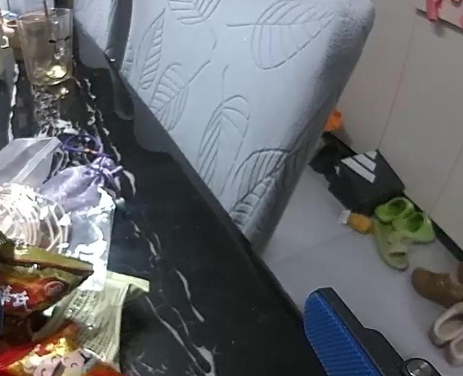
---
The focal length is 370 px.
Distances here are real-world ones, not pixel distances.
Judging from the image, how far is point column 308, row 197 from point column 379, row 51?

about 28.7 inches

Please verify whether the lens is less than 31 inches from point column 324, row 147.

no

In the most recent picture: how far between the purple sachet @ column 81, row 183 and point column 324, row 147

about 64.6 inches

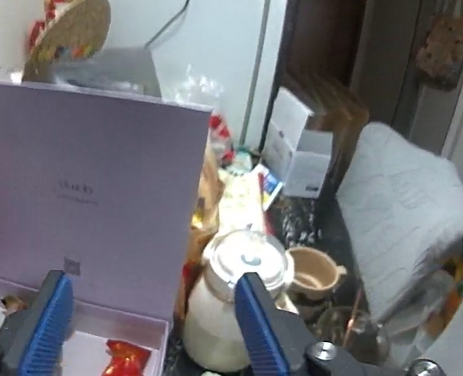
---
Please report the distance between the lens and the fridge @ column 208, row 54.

about 36.2 inches

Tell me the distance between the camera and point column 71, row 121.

about 11.7 inches

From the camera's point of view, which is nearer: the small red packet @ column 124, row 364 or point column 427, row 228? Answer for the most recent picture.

the small red packet @ column 124, row 364

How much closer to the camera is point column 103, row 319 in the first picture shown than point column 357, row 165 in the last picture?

24.2 inches

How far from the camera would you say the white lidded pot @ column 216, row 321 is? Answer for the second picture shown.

about 13.4 inches

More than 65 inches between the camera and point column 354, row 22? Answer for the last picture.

yes

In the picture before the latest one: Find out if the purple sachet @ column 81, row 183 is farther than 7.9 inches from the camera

yes

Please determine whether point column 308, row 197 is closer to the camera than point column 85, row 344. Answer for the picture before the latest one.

no

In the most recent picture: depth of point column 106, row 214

about 12.9 inches

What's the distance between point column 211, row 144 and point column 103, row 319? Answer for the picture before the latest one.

about 10.4 inches

